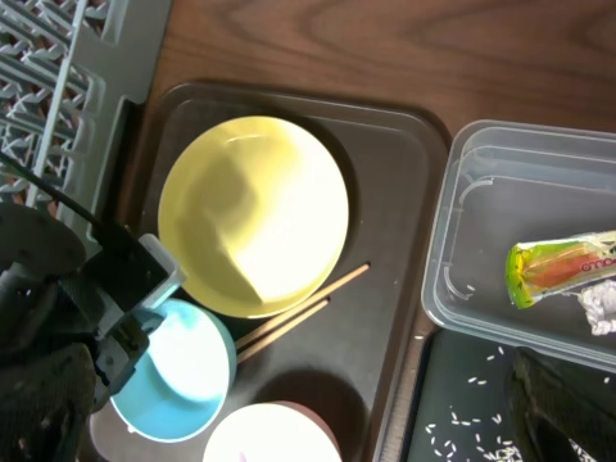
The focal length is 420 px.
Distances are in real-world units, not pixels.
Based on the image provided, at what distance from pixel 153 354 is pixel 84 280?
0.16 meters

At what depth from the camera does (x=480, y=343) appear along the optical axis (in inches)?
13.58

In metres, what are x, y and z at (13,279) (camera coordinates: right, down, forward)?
(-0.141, 0.023, 0.194)

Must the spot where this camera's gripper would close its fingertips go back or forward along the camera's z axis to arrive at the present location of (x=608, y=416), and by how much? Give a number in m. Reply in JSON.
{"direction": "back", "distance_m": 0.024}

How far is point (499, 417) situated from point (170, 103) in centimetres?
42.5

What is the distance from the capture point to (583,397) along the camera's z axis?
0.251 ft

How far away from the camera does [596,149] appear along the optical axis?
1.092ft

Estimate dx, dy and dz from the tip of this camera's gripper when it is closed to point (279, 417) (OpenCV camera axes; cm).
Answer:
(-2.1, 12.3, 25.6)

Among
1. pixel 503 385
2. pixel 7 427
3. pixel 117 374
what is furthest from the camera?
pixel 503 385

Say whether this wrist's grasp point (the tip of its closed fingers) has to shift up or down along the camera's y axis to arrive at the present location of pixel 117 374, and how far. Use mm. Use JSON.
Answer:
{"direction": "down", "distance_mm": 65}

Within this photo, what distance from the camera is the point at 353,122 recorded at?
38.8cm

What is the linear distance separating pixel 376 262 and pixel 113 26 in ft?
1.10

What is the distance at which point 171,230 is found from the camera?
0.41 meters

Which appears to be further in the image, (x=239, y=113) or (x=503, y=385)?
(x=239, y=113)

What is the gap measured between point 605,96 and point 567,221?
0.349 ft

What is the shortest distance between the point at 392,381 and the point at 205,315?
172 mm

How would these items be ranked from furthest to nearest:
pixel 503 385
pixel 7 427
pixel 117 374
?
1. pixel 503 385
2. pixel 117 374
3. pixel 7 427

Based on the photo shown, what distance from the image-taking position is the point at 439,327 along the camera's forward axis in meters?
0.35

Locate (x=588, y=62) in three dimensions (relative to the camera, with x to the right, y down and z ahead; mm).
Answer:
(231, -139, 347)

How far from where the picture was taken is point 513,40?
0.36 meters

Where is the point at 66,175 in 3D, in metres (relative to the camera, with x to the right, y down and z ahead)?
(-0.226, -0.052, 0.379)

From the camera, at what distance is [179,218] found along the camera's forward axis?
1.349ft

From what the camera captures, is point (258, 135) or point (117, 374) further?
point (258, 135)

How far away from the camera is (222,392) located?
0.38 meters

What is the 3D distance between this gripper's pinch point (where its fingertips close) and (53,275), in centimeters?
16.9

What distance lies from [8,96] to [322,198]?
1.289 ft
